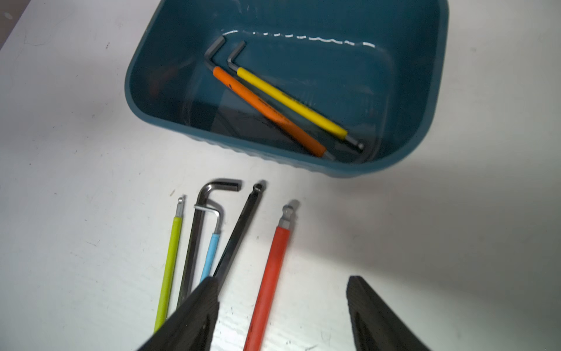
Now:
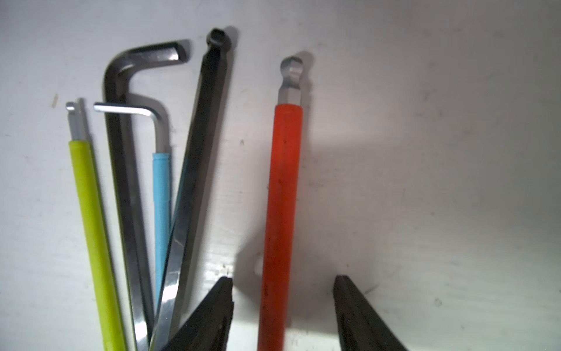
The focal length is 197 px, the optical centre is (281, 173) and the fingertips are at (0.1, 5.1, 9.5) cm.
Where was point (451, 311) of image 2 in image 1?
out of view
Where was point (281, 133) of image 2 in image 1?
[276, 241]
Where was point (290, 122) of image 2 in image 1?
[282, 237]
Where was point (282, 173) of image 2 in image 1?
[274, 261]
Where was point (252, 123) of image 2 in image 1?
[264, 229]
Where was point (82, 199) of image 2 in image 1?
[170, 248]
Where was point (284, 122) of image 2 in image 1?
[279, 236]
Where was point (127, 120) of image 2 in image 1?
[204, 212]
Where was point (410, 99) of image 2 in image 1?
[344, 236]
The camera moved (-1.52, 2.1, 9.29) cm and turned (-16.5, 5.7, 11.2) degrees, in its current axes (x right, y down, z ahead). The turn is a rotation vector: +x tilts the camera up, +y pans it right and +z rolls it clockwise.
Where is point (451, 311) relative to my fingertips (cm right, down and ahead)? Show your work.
In image 1: out of view, so can't triangulate
Depth ≈ 9.2 cm
Right of the camera ≈ 8.0 cm
Down from the camera ≈ 6.0 cm
From the fingertips = (right, down, depth) - fingertips = (8.0, 6.0, 9.2) - (0.1, 5.1, 9.5) = (7.9, 0.9, -0.3) cm
Is that point where the fingertips would close? no
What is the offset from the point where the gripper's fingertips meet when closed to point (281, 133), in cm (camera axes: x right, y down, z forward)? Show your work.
In image 1: (276, 241)
Lens distortion: small, but non-square pixels can throw off triangulation
Depth ≈ 8.4 cm
Right of the camera = (x - centre x) · depth / focal length = (281 - 281) · 8.4 / 197 = 0.0 cm
Down from the camera = (y - centre y) · depth / focal length = (133 - 173) · 8.4 / 197 = -1.7 cm
From the fingertips = (right, down, depth) - fingertips = (0.0, -1.7, 8.4) - (0.1, 5.1, 9.5) = (-0.1, -6.8, -1.1) cm
Is that point where the fingertips would close? no
